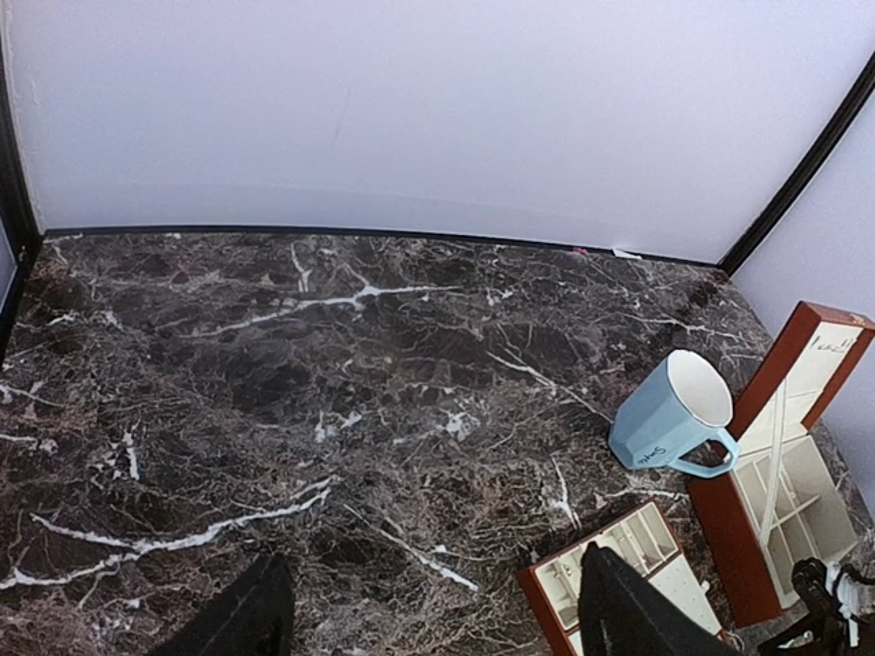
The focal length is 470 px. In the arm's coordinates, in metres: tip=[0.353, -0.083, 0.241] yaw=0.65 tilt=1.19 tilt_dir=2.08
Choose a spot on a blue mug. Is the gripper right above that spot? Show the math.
Blue mug: pixel (673, 414)
Going straight down, the gripper lands at: (322, 643)
Error right in the picture ≈ 0.254 m
Error up in the picture ≈ 0.159 m
Picture right, in the arm's axes = (cos(yaw), sin(yaw)) = (cos(0.65), sin(0.65)) = (0.796, 0.605)
Picture up, in the arm's axes = (-sin(yaw), cos(yaw)) = (-0.605, 0.796)
Move = error right · picture right + error up · picture up = 0.254 · (0.796, 0.605) + 0.159 · (-0.605, 0.796) = (0.106, 0.280) m
Goal = tip + move = (0.353, -0.083) + (0.106, 0.280) = (0.459, 0.197) m
Distance to move = √(0.106² + 0.280²) = 0.299 m
Lined up (within 0.02 m)? 0.299 ≥ 0.02, so no
